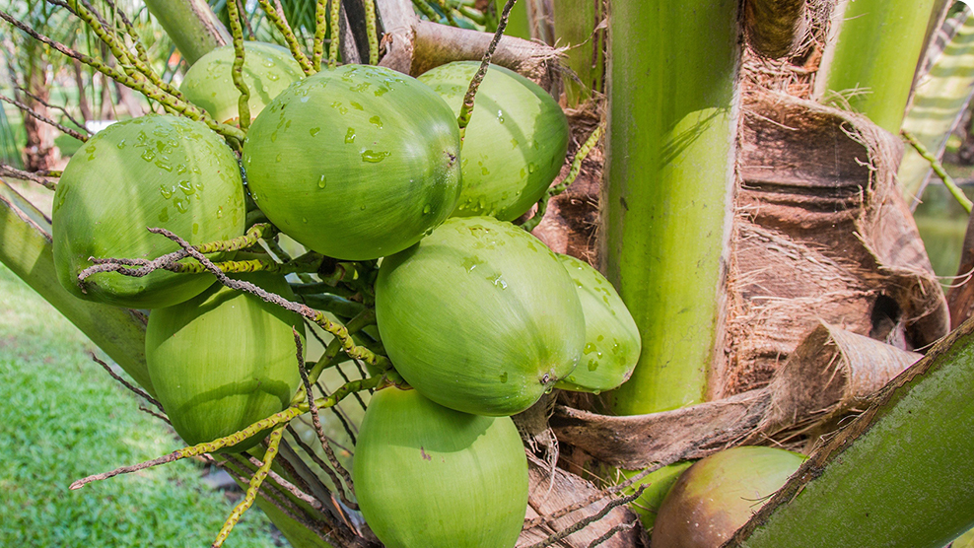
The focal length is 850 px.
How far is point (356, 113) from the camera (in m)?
0.806
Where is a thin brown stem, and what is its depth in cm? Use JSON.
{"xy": [572, 528], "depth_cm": 92.1}
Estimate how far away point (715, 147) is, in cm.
98.7
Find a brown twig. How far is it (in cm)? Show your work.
Position in the image: (242, 434)
Endpoints: (71, 489), (394, 380)
Span in pixels = √((394 − 71)² + (489 − 380)²) = 341 px
Actual span ≈ 34.0 cm
Depth = focal length × actual span / span in pixels = 850 × 34.0 / 341 = 84.8 cm
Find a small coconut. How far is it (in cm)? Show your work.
Position in the image: (479, 316)
Endpoints: (381, 270), (576, 362)
Span in pixels = √((576 − 381)² + (362 − 270)²) = 216 px
Actual span ≈ 21.3 cm
Depth = focal length × actual span / span in pixels = 850 × 21.3 / 216 = 83.8 cm
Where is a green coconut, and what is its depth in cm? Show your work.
Position in the image: (355, 162)
Endpoints: (243, 164), (456, 160)
Span in pixels = √((456 − 243)² + (164 − 160)²) = 213 px
Actual span ≈ 20.1 cm
Depth = focal length × actual span / span in pixels = 850 × 20.1 / 213 = 80.2 cm
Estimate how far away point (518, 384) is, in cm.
83.3
